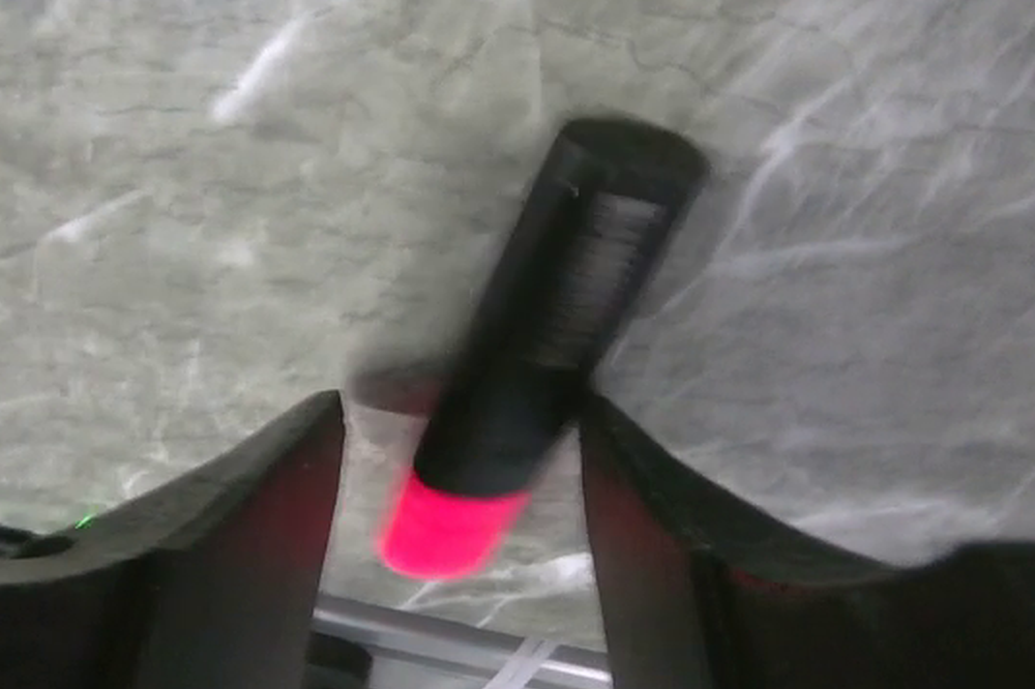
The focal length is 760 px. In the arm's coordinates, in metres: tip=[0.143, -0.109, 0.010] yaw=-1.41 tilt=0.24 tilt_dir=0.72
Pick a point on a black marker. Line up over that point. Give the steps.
Black marker: at (618, 182)
Where the gripper would land: (457, 409)
Gap right in the picture ≈ 0.026 m
Gap up in the picture ≈ 0.056 m
Picture right, in the arm's axes = (cos(yaw), sin(yaw)) = (cos(-1.41), sin(-1.41)) = (0.160, -0.987)
Picture up, in the arm's axes = (-sin(yaw), cos(yaw)) = (0.987, 0.160)
Move = gap right × picture right + gap up × picture up = 0.026 × (0.160, -0.987) + 0.056 × (0.987, 0.160) = (0.059, -0.017) m
Goal = tip + move = (0.143, -0.109) + (0.059, -0.017) = (0.202, -0.126) m
Distance to move = √(0.059² + (-0.017)²) = 0.061 m
Lined up to begin with (within 0.02 m)? 0.061 ≥ 0.02, so no
